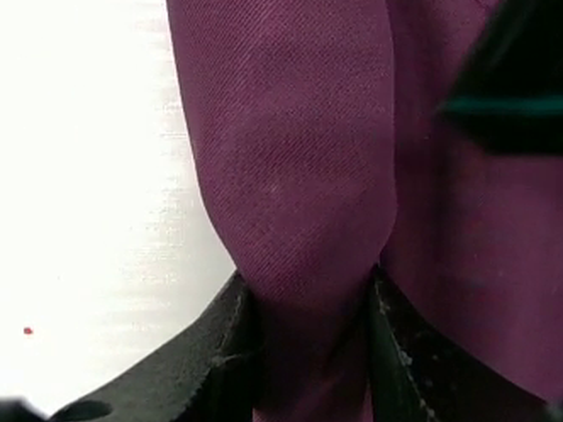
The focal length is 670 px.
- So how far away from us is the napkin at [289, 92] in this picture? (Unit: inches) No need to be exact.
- 5 inches
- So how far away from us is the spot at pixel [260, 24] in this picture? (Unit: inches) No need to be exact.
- 5 inches
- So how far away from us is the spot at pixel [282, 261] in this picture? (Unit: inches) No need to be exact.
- 5 inches
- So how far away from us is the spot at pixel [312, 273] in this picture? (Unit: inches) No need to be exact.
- 5 inches
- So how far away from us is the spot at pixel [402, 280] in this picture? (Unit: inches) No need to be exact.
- 6 inches
